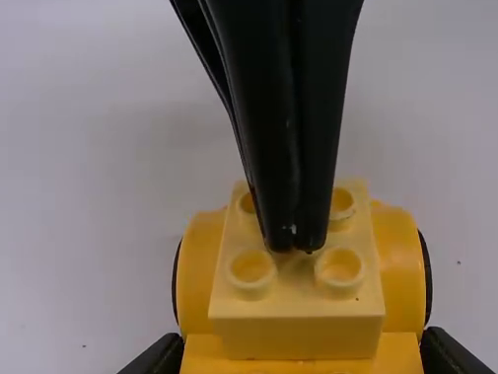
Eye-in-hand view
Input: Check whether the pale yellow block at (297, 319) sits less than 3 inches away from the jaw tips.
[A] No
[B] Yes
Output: B
